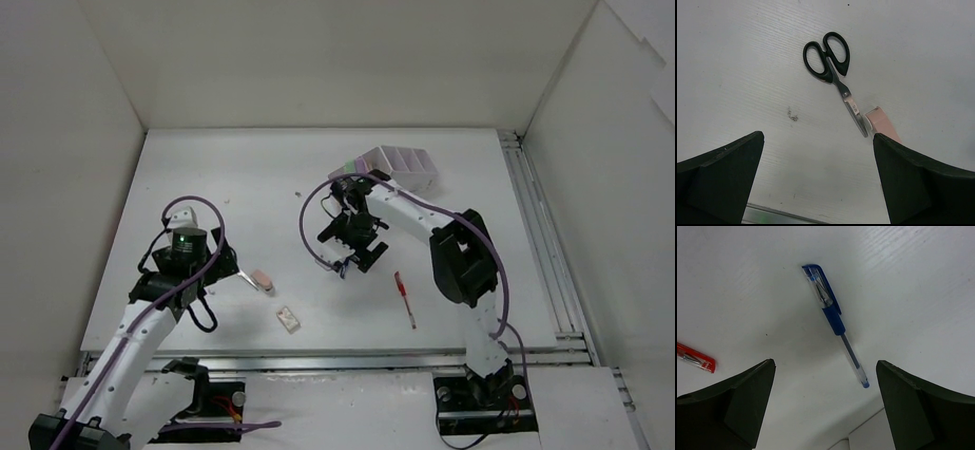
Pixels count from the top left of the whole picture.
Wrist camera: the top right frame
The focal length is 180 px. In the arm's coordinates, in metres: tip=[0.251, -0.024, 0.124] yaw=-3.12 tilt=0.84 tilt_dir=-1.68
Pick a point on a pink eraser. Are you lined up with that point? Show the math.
Pink eraser: pixel (881, 122)
Where the gripper would land if lowered straight down: (808, 122)
Gap right in the picture ~ 0.095 m
Gap up in the picture ~ 0.003 m
Picture right, in the arm's axes = (cos(yaw), sin(yaw)) = (cos(-3.12), sin(-3.12)) = (-1.000, -0.022)
Picture up, in the arm's axes = (-sin(yaw), cos(yaw)) = (0.022, -1.000)
Move = gap right * picture right + gap up * picture up = 0.095 * (-1.000, -0.022) + 0.003 * (0.022, -1.000) = (-0.095, -0.005) m
Goal = tip + move = (0.251, -0.024) + (-0.095, -0.005) = (0.156, -0.029) m
Length of the move = sqrt((-0.095)**2 + (-0.005)**2) = 0.095 m
Lined up (within 0.02 m)? 0.095 >= 0.02, so no
